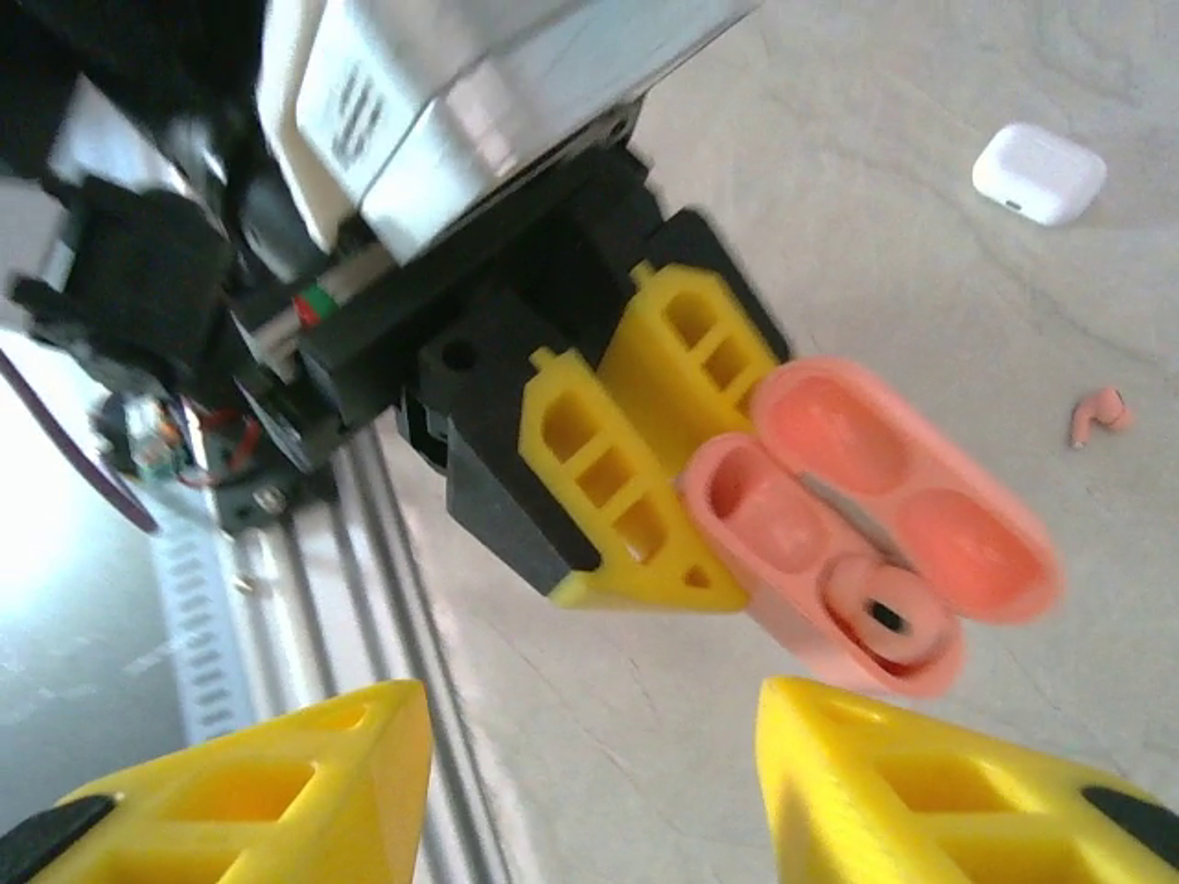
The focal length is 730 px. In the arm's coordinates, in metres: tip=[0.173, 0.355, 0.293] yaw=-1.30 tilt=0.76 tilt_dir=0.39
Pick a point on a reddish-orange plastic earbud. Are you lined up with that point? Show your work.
Reddish-orange plastic earbud: pixel (1102, 406)
Spot straight below the gripper: (655, 679)
Gap right in the picture ≈ 0.223 m
Gap up in the picture ≈ 0.125 m
Picture right, in the arm's axes = (cos(yaw), sin(yaw)) = (cos(-1.30), sin(-1.30)) = (0.267, -0.964)
Picture up, in the arm's axes = (-sin(yaw), cos(yaw)) = (0.964, 0.267)
Move = gap right × picture right + gap up × picture up = 0.223 × (0.267, -0.964) + 0.125 × (0.964, 0.267) = (0.180, -0.182) m
Goal = tip + move = (0.173, 0.355) + (0.180, -0.182) = (0.353, 0.173) m
Length of the move = √(0.180² + (-0.182)²) = 0.256 m
Lined up (within 0.02 m)? 0.256 ≥ 0.02, so no
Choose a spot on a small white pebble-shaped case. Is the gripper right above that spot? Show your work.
Small white pebble-shaped case: pixel (1038, 174)
Spot straight below the gripper: (655, 679)
Gap right in the picture ≈ 0.211 m
Gap up in the picture ≈ 0.251 m
Picture right, in the arm's axes = (cos(yaw), sin(yaw)) = (cos(-1.30), sin(-1.30)) = (0.267, -0.964)
Picture up, in the arm's axes = (-sin(yaw), cos(yaw)) = (0.964, 0.267)
Move = gap right × picture right + gap up × picture up = 0.211 × (0.267, -0.964) + 0.251 × (0.964, 0.267) = (0.298, -0.136) m
Goal = tip + move = (0.173, 0.355) + (0.298, -0.136) = (0.471, 0.219) m
Length of the move = √(0.298² + (-0.136)²) = 0.328 m
Lined up (within 0.02 m)? 0.328 ≥ 0.02, so no
